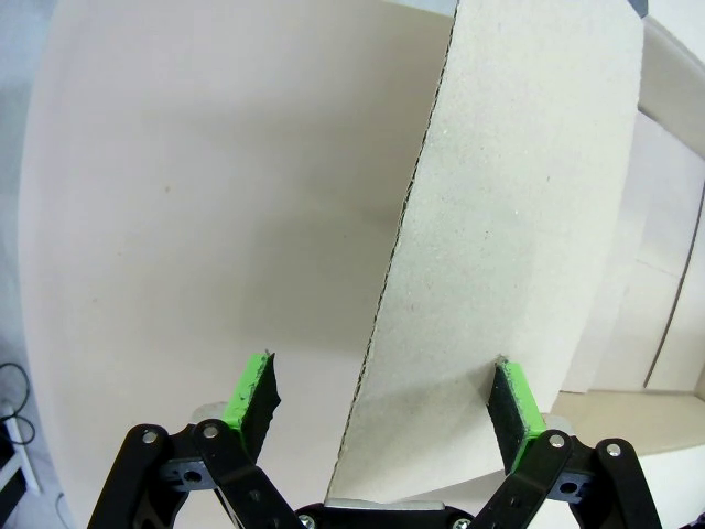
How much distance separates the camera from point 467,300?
131 mm

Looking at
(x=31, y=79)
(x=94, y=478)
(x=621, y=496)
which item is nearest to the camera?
(x=621, y=496)

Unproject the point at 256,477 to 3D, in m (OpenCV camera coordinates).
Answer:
(-0.022, 0.047, 0.081)

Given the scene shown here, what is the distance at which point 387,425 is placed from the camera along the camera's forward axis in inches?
5.28

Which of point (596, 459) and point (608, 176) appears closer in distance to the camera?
point (596, 459)

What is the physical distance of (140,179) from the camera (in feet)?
0.780

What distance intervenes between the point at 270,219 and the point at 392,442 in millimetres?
165

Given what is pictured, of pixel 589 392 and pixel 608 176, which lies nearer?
pixel 608 176

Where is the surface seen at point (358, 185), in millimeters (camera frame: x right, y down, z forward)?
(4, -55, 255)

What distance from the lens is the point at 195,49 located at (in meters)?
0.223

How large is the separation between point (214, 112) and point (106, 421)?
25.6 centimetres

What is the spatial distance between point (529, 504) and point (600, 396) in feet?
0.983

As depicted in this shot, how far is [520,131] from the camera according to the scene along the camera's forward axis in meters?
0.122

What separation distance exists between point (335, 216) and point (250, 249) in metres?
0.060

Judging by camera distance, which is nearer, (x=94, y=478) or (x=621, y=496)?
(x=621, y=496)

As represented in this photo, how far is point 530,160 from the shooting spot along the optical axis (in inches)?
4.98

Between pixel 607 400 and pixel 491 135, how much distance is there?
0.991 feet

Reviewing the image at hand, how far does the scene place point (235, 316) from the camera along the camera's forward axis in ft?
0.868

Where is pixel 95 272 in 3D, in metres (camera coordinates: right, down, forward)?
(-0.185, 0.002, 0.246)

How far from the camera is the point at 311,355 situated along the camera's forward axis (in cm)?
27.6

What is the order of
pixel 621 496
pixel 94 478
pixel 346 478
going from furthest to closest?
pixel 94 478 > pixel 346 478 > pixel 621 496

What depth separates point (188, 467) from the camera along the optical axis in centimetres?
9.2

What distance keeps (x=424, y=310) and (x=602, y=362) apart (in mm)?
277
